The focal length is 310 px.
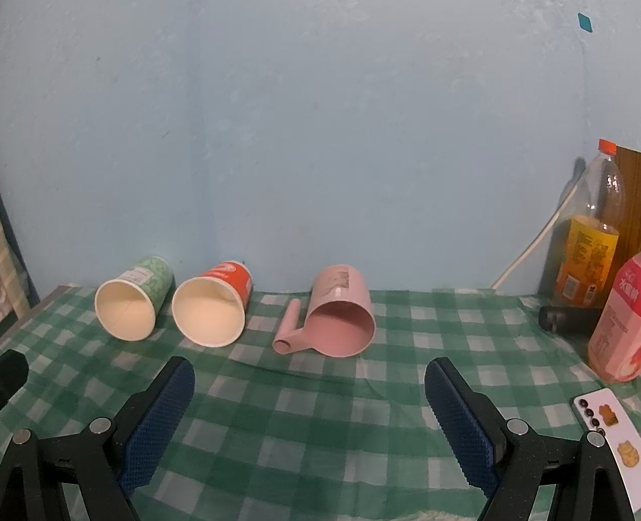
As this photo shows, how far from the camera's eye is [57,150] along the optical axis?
37.0 centimetres

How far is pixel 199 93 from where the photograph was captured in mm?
342

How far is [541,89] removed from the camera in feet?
1.00

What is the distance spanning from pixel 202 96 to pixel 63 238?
377mm

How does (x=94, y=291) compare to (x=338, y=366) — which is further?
(x=94, y=291)

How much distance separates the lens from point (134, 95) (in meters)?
0.34

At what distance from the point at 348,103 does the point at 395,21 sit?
0.13 m

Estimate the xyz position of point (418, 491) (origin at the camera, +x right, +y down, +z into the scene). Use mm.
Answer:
(75, 171, 179)

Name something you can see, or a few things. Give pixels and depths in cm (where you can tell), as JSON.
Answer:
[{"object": "pink cup", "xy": [339, 314], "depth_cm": 37.4}, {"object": "dark cylinder", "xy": [570, 319], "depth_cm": 32.4}, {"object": "green cup", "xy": [133, 306], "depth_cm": 37.5}, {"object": "pink drink bottle", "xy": [638, 314]}, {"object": "red cup", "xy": [214, 309], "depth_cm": 38.3}, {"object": "white phone", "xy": [623, 446]}]

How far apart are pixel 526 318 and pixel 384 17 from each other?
43.9 centimetres

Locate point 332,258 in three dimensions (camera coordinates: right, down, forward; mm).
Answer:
(16, -3, 432)

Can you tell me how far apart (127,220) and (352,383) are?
40.2 cm

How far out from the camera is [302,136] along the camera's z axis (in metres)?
0.36

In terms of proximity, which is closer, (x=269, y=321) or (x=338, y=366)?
(x=338, y=366)

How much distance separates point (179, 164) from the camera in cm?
38.4

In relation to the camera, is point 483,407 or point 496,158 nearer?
point 483,407

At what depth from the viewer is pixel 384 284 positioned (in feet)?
1.46

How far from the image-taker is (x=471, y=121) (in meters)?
0.34
